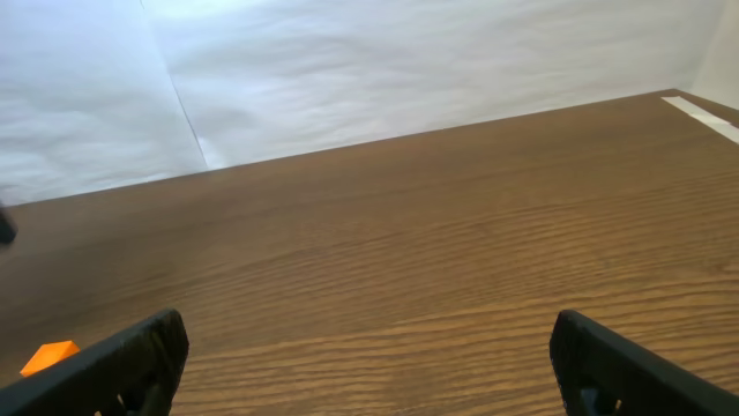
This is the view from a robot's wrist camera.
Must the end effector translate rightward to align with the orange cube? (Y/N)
N
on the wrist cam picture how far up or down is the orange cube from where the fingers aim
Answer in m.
Down 0.175 m
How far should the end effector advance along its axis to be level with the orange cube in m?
0.139 m
